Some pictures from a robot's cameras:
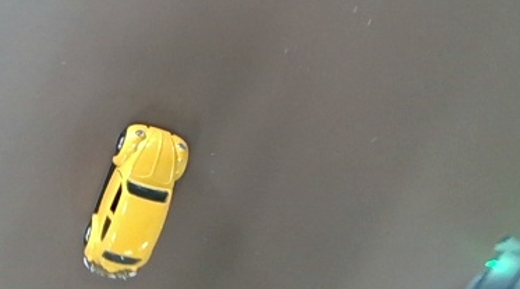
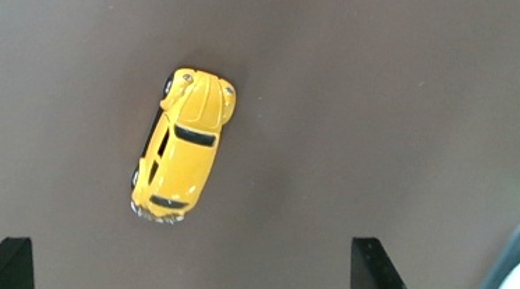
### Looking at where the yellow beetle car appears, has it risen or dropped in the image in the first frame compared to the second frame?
dropped

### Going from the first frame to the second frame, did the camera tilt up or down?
down

